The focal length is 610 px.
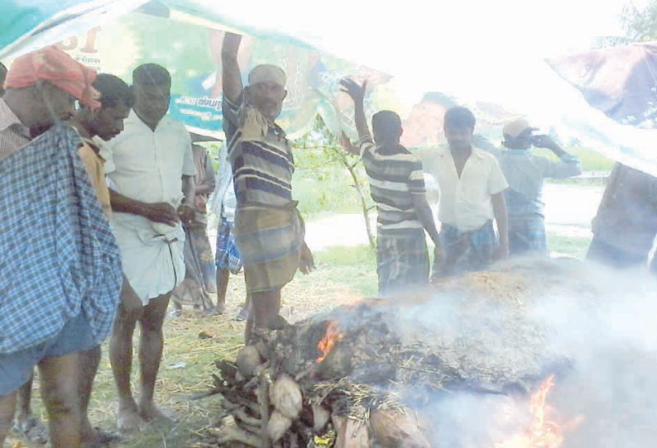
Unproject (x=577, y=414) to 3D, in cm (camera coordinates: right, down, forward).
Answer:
(121, 93, 299)

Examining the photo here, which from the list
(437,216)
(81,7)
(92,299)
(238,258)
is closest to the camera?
(81,7)

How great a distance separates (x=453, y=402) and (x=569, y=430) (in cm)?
57

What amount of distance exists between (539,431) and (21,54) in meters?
2.77

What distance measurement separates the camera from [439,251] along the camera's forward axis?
5121 mm

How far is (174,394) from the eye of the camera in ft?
15.4

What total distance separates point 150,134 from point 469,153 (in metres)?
2.53

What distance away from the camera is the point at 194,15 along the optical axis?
3.04m

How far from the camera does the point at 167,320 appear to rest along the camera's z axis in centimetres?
671

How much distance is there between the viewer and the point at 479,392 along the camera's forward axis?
296 cm

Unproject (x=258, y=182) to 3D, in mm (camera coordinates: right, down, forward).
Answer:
(-487, -291, 4273)

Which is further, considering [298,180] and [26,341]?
[298,180]

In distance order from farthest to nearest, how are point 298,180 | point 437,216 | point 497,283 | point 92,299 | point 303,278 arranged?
point 298,180, point 303,278, point 437,216, point 497,283, point 92,299

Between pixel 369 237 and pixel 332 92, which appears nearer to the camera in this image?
pixel 332 92

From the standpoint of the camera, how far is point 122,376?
12.8ft

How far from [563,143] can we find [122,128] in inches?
148

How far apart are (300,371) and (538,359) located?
4.05 feet

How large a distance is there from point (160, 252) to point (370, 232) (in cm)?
565

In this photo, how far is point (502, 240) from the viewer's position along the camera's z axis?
516 cm

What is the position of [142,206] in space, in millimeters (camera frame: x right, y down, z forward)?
(-1134, -109, 3744)

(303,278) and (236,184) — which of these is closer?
(236,184)

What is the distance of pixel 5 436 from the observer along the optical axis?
108 inches

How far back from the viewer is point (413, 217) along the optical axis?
4.88 m
